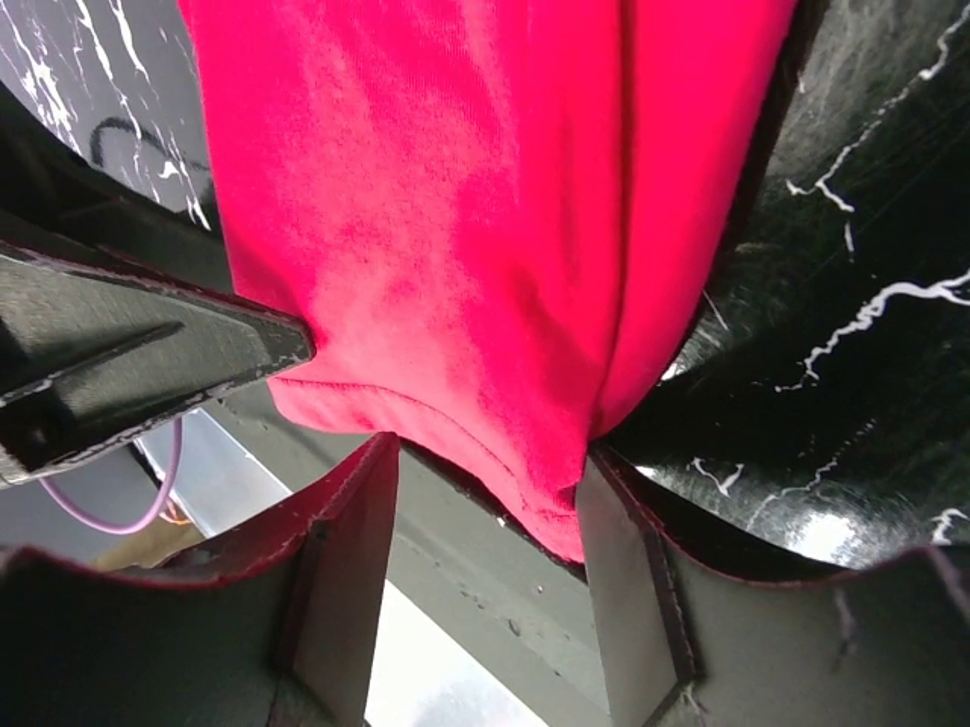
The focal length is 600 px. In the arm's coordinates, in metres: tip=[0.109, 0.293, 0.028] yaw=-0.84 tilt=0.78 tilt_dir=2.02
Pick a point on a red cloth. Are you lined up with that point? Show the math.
Red cloth: pixel (482, 188)
Going straight down, the gripper lands at: (496, 437)
Error right in the image ~ -0.006 m
Error up in the image ~ 0.063 m
Image right, in the arm's axes = (cos(yaw), sin(yaw)) = (cos(-0.84), sin(-0.84)) = (0.667, -0.745)
Image up, in the arm's axes = (-sin(yaw), cos(yaw)) = (0.745, 0.667)
Move = error right * image right + error up * image up = -0.006 * (0.667, -0.745) + 0.063 * (0.745, 0.667) = (0.043, 0.046) m
New position = tip + move = (0.109, 0.293) + (0.043, 0.046) = (0.152, 0.339) m
Distance to move = sqrt(0.043**2 + 0.046**2) = 0.063 m
Lined up (within 0.02 m)? 0.063 >= 0.02, so no
